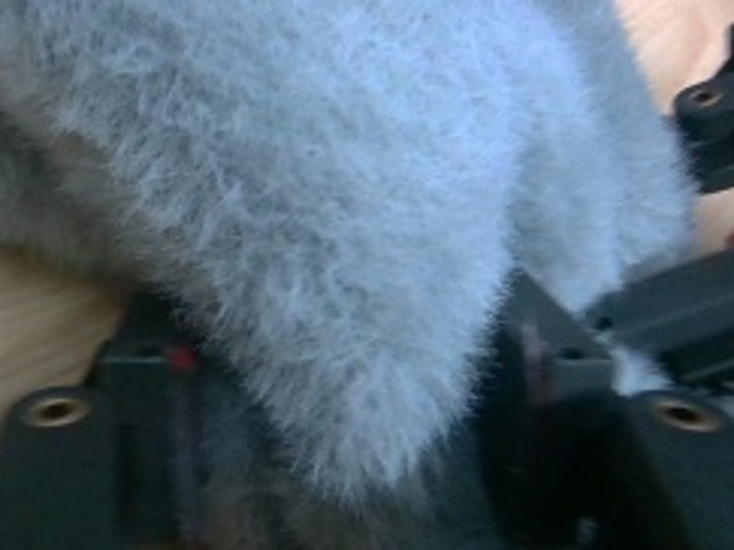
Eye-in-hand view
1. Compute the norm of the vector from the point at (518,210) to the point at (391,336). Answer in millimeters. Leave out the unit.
31
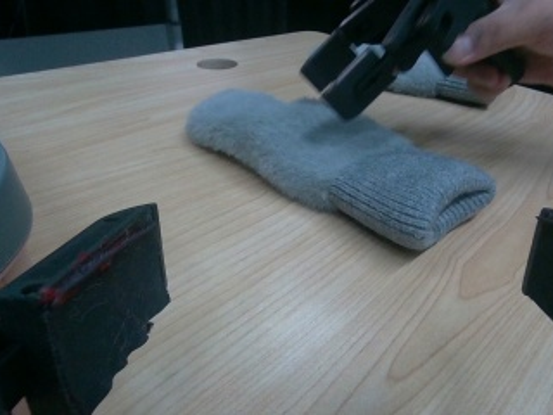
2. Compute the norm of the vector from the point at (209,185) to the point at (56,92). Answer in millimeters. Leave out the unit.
241
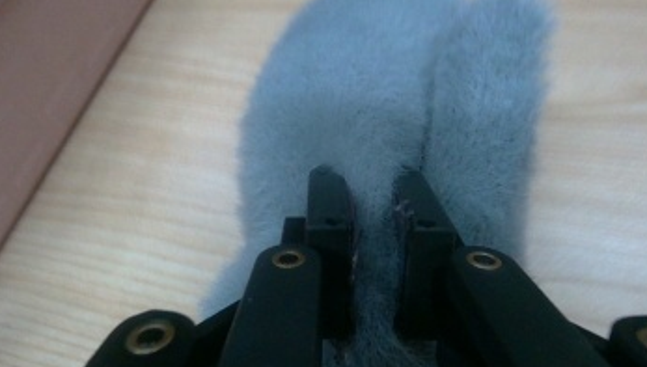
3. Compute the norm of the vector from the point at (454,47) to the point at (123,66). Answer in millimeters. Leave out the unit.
204
